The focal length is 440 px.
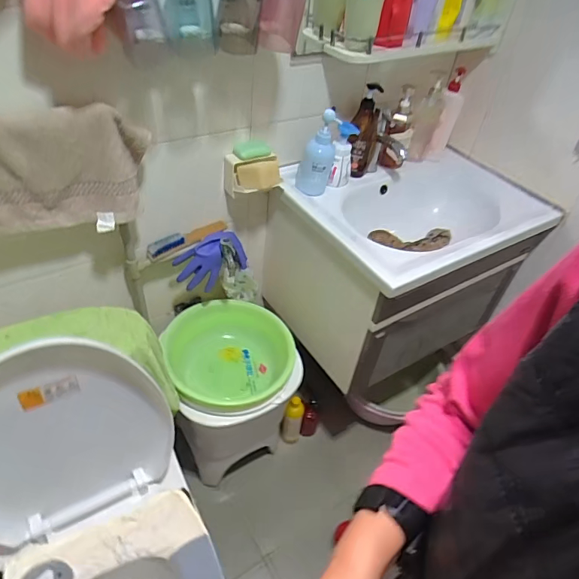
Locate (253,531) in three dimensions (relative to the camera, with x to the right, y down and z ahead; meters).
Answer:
(-0.106, 0.718, 1.313)

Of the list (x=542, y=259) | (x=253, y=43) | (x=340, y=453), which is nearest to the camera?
(x=253, y=43)

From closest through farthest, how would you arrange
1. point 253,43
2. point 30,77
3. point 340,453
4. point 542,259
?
point 30,77 → point 253,43 → point 542,259 → point 340,453

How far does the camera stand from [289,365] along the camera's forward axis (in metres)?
1.254

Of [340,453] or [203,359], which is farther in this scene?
[340,453]

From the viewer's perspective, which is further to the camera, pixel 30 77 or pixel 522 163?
pixel 522 163

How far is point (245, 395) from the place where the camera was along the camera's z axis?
3.783 ft

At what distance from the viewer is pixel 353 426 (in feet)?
5.066

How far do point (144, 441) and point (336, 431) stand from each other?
0.762 m

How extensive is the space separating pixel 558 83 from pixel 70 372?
129.4 cm

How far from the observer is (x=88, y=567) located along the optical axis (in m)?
0.844

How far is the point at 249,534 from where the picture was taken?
130.6cm

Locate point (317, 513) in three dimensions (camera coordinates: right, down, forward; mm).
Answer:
(88, 699, 1382)

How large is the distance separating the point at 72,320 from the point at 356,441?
1070mm

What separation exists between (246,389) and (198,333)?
207 mm

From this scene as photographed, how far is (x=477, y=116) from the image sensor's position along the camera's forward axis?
1.230m

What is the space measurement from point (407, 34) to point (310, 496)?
1.313m

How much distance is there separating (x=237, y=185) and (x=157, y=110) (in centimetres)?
24.1

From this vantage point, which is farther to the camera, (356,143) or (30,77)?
(356,143)

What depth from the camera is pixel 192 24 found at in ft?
2.447

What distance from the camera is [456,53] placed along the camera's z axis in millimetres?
1123

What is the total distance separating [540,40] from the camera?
3.612ft

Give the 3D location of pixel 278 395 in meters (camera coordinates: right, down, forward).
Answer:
(-0.027, 0.264, 1.097)
